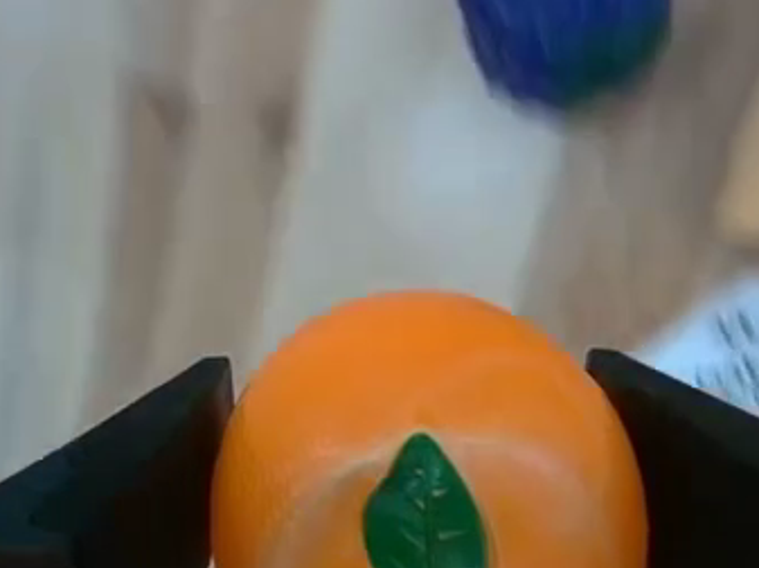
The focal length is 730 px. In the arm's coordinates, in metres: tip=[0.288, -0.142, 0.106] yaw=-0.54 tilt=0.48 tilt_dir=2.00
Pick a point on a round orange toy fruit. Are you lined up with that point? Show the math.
Round orange toy fruit: at (433, 490)
Where the gripper would land: (405, 387)
Error right in the picture ≈ 0.014 m
Error up in the picture ≈ -0.001 m
Picture right, in the arm's axes = (cos(yaw), sin(yaw)) = (cos(-0.54), sin(-0.54)) = (0.858, -0.514)
Picture up, in the arm's axes = (-sin(yaw), cos(yaw)) = (0.514, 0.858)
Move = error right × picture right + error up × picture up = 0.014 × (0.858, -0.514) + (-0.001) × (0.514, 0.858) = (0.011, -0.008) m
Target = tip + move = (0.288, -0.142) + (0.011, -0.008) = (0.299, -0.150) m
Distance to move = √(0.011² + (-0.008)²) = 0.014 m
Lined up (within 0.02 m)? 0.014 < 0.02, so yes
